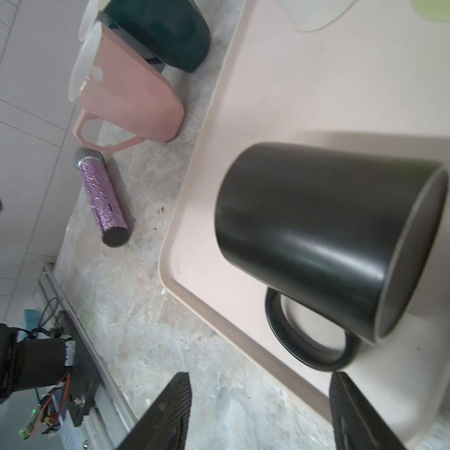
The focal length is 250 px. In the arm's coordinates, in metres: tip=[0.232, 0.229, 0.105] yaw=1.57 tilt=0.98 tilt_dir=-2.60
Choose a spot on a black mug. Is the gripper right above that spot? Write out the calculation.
Black mug: pixel (327, 221)
Spot straight below the gripper: (340, 363)
Gap right in the picture ≈ 0.031 m (measured parallel to the ground, though from here the point appears left of the landing spot)
Gap up in the picture ≈ 0.056 m
Picture right, in the arm's axes = (cos(yaw), sin(yaw)) = (cos(1.57), sin(1.57)) = (0.001, 1.000)
Picture up, in the arm's axes = (-sin(yaw), cos(yaw)) = (-1.000, 0.001)
Move = gap right * picture right + gap up * picture up = 0.031 * (0.001, 1.000) + 0.056 * (-1.000, 0.001) = (-0.056, 0.031) m
Target = tip + move = (0.232, 0.229) + (-0.056, 0.031) = (0.176, 0.260) m
Length of the move = sqrt((-0.056)^2 + 0.031^2) = 0.064 m
Lined up (within 0.02 m)? 0.064 >= 0.02, so no
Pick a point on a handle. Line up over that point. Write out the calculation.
Handle: pixel (325, 360)
Spot straight below the gripper: (340, 363)
Gap right in the picture ≈ -0.006 m
Gap up in the picture ≈ 0.002 m
Picture right, in the arm's axes = (cos(yaw), sin(yaw)) = (cos(1.57), sin(1.57)) = (0.001, 1.000)
Picture up, in the arm's axes = (-sin(yaw), cos(yaw)) = (-1.000, 0.001)
Move = gap right * picture right + gap up * picture up = -0.006 * (0.001, 1.000) + 0.002 * (-1.000, 0.001) = (-0.002, -0.006) m
Target = tip + move = (0.232, 0.229) + (-0.002, -0.006) = (0.230, 0.223) m
Length of the move = sqrt((-0.002)^2 + (-0.006)^2) = 0.006 m
Lined up to begin with (within 0.02 m)? 0.006 < 0.02, so yes
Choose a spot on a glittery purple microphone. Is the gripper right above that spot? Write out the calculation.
Glittery purple microphone: pixel (112, 227)
Spot straight below the gripper: (340, 363)
Gap right in the picture ≈ -0.291 m
Gap up in the picture ≈ 0.149 m
Picture right, in the arm's axes = (cos(yaw), sin(yaw)) = (cos(1.57), sin(1.57)) = (0.001, 1.000)
Picture up, in the arm's axes = (-sin(yaw), cos(yaw)) = (-1.000, 0.001)
Move = gap right * picture right + gap up * picture up = -0.291 * (0.001, 1.000) + 0.149 * (-1.000, 0.001) = (-0.149, -0.291) m
Target = tip + move = (0.232, 0.229) + (-0.149, -0.291) = (0.083, -0.062) m
Length of the move = sqrt((-0.149)^2 + (-0.291)^2) = 0.327 m
Lined up (within 0.02 m)? 0.327 >= 0.02, so no
